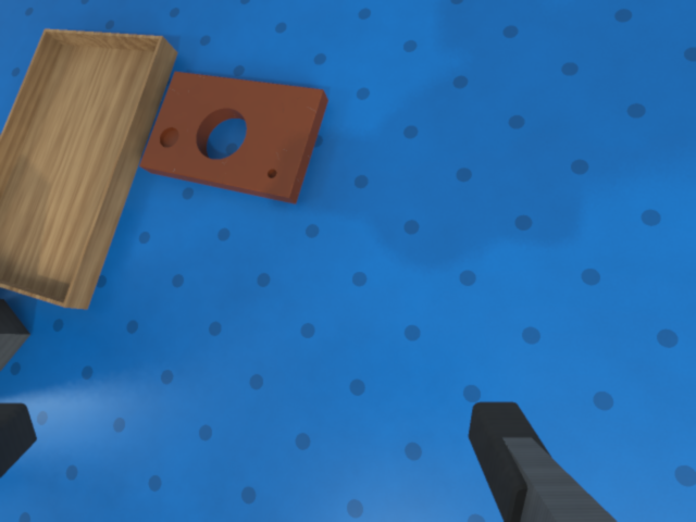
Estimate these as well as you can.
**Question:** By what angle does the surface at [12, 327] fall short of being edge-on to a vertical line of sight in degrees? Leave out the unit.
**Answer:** 0

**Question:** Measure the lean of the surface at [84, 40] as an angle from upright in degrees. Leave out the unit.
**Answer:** 1

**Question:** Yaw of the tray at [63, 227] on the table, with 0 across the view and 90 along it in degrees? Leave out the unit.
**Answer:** 75

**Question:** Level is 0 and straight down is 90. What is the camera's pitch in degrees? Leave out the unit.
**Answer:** 73

